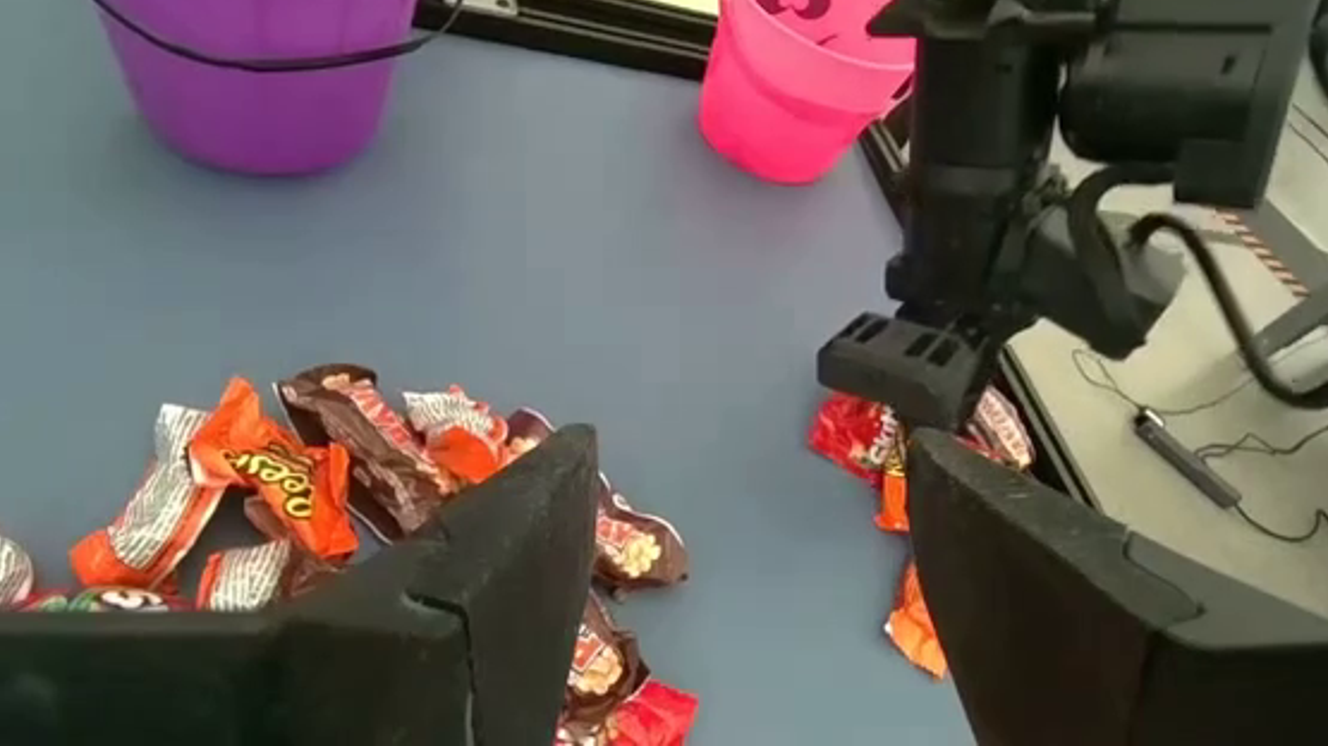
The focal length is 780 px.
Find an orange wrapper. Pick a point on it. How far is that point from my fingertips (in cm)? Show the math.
Where the fingertips would meet: at (760, 453), depth: about 10.9 cm
Orange wrapper: at (252, 455), depth: about 26.8 cm
Forward = object depth - fingertip depth = 26.8 - 10.9 = 15.9 cm
Right of the fingertips: about -16.2 cm
Down from the fingertips: about 2.8 cm
Total distance = sqrt(forward^2 + right^2 + down^2) = sqrt(15.9^2 + (-16.2)^2 + 2.8^2) = 22.9 cm
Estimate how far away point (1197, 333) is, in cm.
234.5
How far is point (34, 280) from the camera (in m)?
0.31
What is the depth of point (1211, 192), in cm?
26.2
